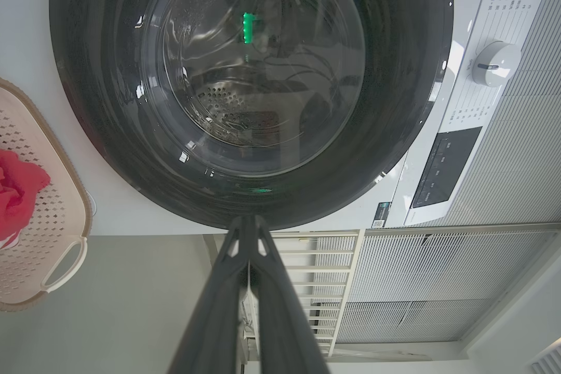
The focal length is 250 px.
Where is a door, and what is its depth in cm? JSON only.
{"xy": [248, 104], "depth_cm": 42.0}
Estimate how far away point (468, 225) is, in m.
1.61
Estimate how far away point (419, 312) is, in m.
2.16
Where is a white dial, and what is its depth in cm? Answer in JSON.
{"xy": [496, 62], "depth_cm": 35.8}
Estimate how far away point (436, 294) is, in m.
2.00
